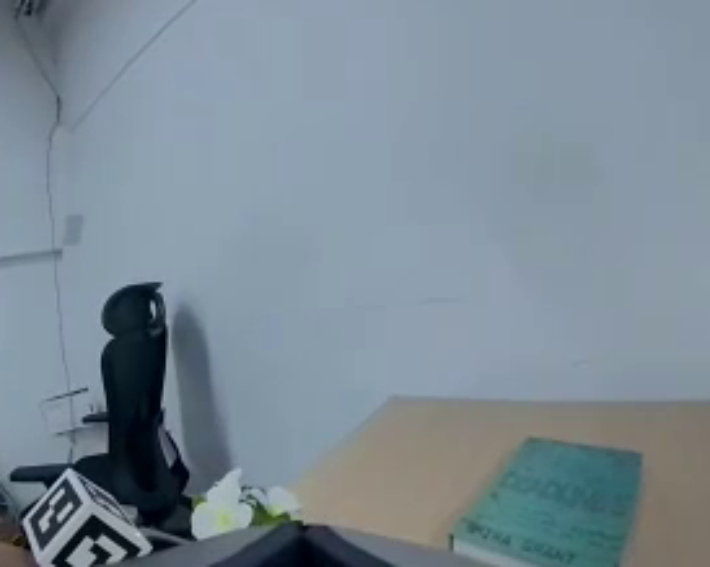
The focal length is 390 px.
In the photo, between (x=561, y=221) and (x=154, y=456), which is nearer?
(x=561, y=221)

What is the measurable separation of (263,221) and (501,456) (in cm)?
85.6

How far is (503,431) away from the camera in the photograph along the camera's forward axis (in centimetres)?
63.7

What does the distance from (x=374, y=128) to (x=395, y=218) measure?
21.7 cm

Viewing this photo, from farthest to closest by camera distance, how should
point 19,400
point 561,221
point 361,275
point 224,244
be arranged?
1. point 19,400
2. point 224,244
3. point 361,275
4. point 561,221

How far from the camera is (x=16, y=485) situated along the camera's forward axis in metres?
1.335

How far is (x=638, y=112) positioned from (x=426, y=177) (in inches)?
17.21

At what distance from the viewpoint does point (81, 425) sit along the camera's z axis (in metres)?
1.689

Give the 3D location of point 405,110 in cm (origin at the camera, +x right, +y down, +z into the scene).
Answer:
(11.6, -38.8, 86.3)

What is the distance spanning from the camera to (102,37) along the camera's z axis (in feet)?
4.662

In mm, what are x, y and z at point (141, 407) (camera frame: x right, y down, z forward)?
(-682, 388, 1099)

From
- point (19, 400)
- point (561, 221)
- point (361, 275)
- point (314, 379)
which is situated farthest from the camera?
point (19, 400)

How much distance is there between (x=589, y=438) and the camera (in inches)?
21.56

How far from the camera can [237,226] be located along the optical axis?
1153 millimetres

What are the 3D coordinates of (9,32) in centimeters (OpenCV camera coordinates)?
(-178.5, -144.4, 149.8)

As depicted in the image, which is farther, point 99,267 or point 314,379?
point 99,267

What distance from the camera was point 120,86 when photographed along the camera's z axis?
4.515 feet

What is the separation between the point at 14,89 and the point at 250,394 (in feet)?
6.644

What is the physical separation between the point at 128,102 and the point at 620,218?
1640 millimetres

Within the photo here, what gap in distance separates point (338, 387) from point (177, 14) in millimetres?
1356

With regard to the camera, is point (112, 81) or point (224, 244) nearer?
point (224, 244)

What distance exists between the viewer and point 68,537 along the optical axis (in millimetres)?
200

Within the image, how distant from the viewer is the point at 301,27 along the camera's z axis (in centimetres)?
95.9
